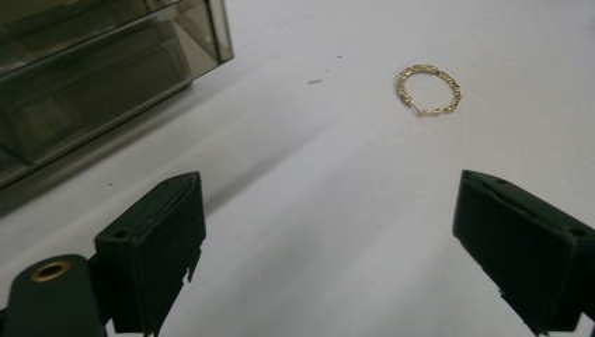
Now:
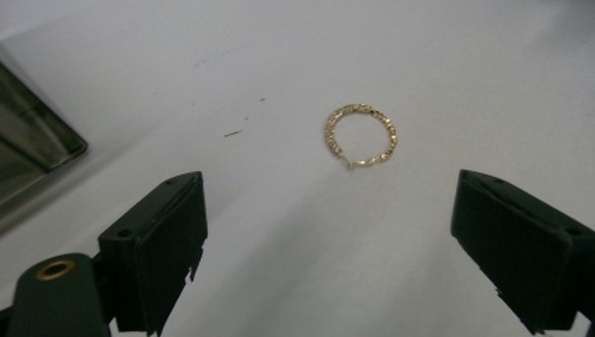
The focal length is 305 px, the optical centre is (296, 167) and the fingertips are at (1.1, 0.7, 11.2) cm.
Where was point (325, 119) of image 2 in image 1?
[396, 75]
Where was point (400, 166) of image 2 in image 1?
[464, 117]
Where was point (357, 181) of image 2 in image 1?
[425, 127]
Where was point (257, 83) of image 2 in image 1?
[334, 43]
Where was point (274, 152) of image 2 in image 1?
[352, 98]
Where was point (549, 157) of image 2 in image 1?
out of view
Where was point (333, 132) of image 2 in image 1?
[404, 86]
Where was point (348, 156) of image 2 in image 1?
[418, 106]
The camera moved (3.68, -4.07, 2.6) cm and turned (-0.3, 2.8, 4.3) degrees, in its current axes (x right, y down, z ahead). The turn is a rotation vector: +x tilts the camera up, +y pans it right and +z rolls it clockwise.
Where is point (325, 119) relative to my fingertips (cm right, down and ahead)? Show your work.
Match in image 1: (396, 75)
Lens distortion: small
Corrected for the turn = (396, 75) rotated by (0.3, -2.8, -4.3) degrees = (373, 68)
Parallax in y = 68 − 119 = -51 px
Pixels from centre = 68 − 167 = -99 px
Depth = (focal length × move down − pixels from centre × move ahead) ÷ parallax = (305 × (-4.07) − (-99) × 2.6) ÷ (-51) = (-1241.35 − (-257.4)) ÷ (-51) = -983.95 ÷ (-51) = 19.3 cm
Right of the camera = (x − centre x) × depth ÷ focal length = (325 − 296) × 19.3 ÷ 305 = 1.8 cm
Down from the camera = (y − centre y) × depth ÷ focal length = (119 − 167) × 19.3 ÷ 305 = -3.0 cm
From the fingertips = (right, down, depth) − fingertips = (1.8, -3.0, 19.3) − (1.1, 0.7, 11.2) = (0.7, -3.7, 8.1) cm
Would closing now pinch that exact spot? no
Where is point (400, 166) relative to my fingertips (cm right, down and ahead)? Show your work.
Match in image 1: (464, 117)
Lens distortion: small
Corrected for the turn = (464, 117) rotated by (0.3, -2.8, -4.3) degrees = (441, 105)
Parallax in y = 105 − 166 = -61 px
Pixels from centre = 105 − 167 = -62 px
Depth = (focal length × move down − pixels from centre × move ahead) ÷ parallax = (305 × (-4.07) − (-62) × 2.6) ÷ (-61) = (-1241.35 − (-161.2)) ÷ (-61) = -1080.15 ÷ (-61) = 17.7 cm
Right of the camera = (x − centre x) × depth ÷ focal length = (400 − 296) × 17.7 ÷ 305 = 6.0 cm
Down from the camera = (y − centre y) × depth ÷ focal length = (166 − 167) × 17.7 ÷ 305 = -0.1 cm
From the fingertips = (right, down, depth) − fingertips = (6.0, -0.1, 17.7) − (1.1, 0.7, 11.2) = (4.9, -0.8, 6.5) cm
Would closing now pinch that exact spot? no
